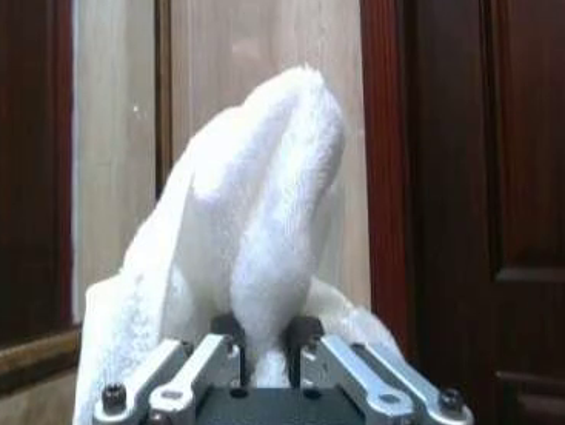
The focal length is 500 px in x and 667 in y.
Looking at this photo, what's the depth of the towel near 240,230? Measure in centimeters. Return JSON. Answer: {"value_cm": 21.7}
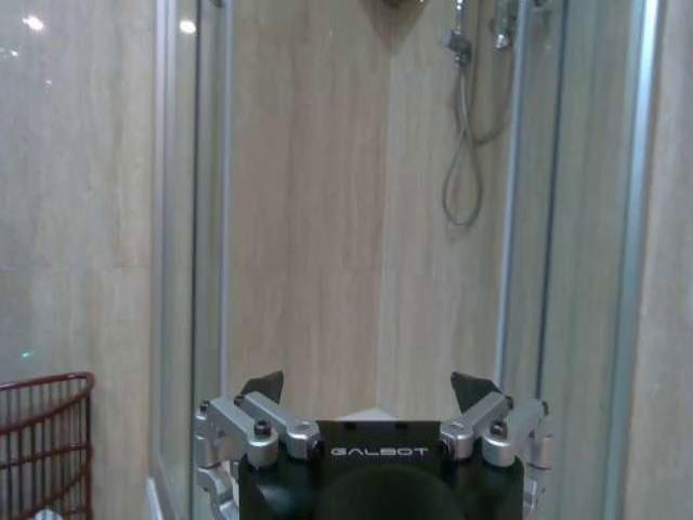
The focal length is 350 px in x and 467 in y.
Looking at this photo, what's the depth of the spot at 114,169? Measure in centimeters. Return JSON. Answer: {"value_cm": 91.7}
